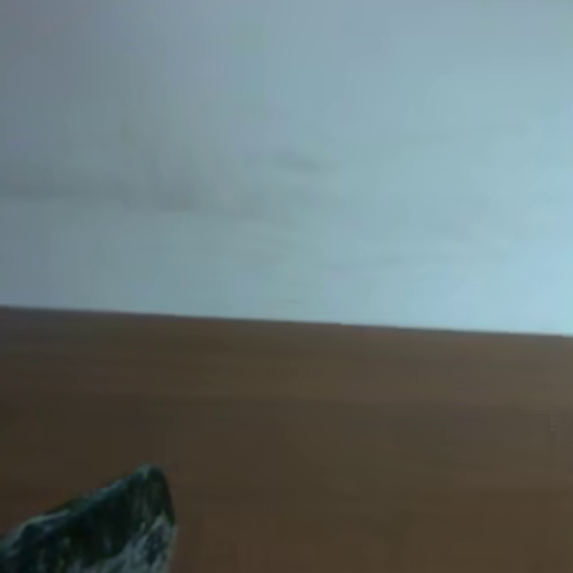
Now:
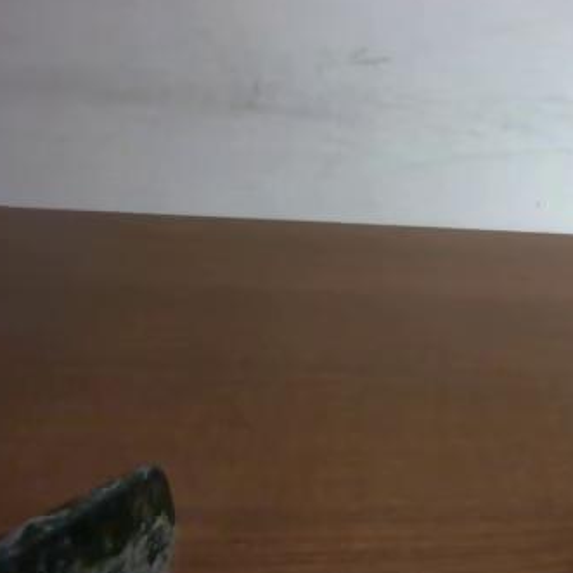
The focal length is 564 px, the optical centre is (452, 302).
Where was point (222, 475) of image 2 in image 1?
out of view
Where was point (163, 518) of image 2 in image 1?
on the gripper
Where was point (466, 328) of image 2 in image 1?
[399, 439]
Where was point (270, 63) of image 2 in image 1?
[210, 166]
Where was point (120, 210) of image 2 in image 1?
[43, 305]
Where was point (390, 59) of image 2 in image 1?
[330, 166]
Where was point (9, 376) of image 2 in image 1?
out of view
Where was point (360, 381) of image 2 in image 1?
[286, 505]
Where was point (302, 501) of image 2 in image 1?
out of view
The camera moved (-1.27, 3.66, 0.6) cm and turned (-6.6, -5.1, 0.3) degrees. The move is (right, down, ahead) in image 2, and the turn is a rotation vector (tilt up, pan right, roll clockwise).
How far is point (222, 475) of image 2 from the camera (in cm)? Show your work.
In image 1: out of view, so can't triangulate
Depth ~ 30.7 cm
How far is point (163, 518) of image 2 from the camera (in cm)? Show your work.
In image 1: it moves with the camera, so can't triangulate
Depth ~ 9.2 cm
